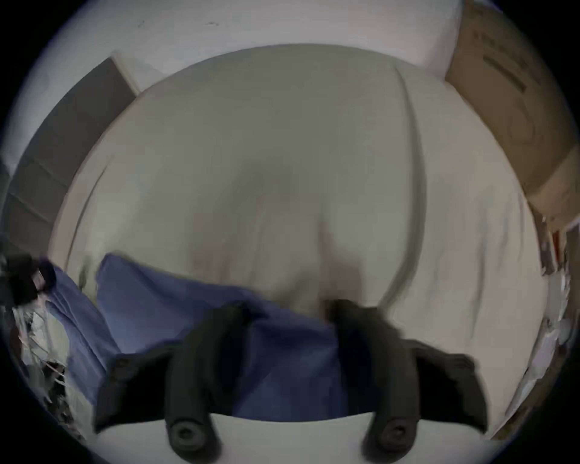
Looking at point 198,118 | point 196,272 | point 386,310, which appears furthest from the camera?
point 198,118

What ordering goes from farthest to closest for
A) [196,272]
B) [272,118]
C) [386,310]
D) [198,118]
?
1. [198,118]
2. [272,118]
3. [196,272]
4. [386,310]

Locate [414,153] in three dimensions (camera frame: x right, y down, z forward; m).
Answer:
(0.124, -0.079, 0.130)

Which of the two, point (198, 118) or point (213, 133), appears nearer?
point (213, 133)

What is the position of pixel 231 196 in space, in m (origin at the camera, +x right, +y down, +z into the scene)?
(-0.046, -0.028, 0.129)

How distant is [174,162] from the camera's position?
15.7cm

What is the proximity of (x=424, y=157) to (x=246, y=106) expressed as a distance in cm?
21.6

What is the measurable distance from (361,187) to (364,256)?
0.05 metres

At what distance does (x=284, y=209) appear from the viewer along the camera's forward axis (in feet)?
0.40

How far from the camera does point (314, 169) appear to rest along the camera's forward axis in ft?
0.43

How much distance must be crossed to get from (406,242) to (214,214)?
144 mm

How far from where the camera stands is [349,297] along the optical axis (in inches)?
3.82

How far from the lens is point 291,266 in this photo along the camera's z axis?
0.11 meters

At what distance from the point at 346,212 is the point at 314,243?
3.2 cm

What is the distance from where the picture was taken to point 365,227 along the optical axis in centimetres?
11.1

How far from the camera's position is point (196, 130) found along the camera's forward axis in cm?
17.4

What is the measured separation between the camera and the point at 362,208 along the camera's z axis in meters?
0.12

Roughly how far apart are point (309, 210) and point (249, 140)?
9.7 cm

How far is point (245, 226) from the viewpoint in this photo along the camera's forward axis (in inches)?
4.70

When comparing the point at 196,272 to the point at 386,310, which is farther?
the point at 196,272

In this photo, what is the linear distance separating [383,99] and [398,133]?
81mm

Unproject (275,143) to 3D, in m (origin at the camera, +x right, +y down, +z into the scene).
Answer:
(-0.013, -0.082, 0.145)

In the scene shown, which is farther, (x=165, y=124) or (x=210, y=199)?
(x=165, y=124)
